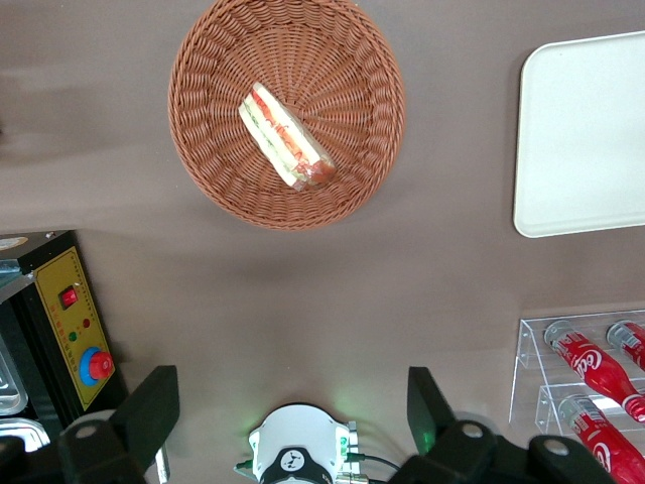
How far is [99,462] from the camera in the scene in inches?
3.50

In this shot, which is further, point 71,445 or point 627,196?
point 627,196

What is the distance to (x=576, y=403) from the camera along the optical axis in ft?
1.957

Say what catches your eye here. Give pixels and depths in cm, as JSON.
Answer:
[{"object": "basket", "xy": [201, 151], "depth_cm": 51.8}, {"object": "sandwich", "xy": [284, 138], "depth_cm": 45.2}, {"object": "black control box", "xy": [72, 328], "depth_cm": 56.5}, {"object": "bottles", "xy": [590, 368], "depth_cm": 54.9}, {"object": "tray", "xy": [586, 132], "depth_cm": 54.2}]

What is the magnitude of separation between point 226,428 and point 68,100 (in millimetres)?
605

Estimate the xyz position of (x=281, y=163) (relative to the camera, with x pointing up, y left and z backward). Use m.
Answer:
(0.095, 0.050, -0.446)

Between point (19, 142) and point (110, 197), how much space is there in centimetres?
13.6

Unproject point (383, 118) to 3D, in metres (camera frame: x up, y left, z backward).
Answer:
(0.167, -0.075, -0.506)

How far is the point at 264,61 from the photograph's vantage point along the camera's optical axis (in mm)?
497

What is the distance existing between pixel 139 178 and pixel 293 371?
0.404m

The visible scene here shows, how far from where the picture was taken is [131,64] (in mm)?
509

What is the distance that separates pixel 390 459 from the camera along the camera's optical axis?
2.532 ft

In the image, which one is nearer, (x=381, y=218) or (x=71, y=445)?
(x=71, y=445)

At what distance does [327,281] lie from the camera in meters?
0.627

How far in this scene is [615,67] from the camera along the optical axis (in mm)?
511

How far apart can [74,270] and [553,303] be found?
760 mm

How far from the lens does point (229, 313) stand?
2.125 ft
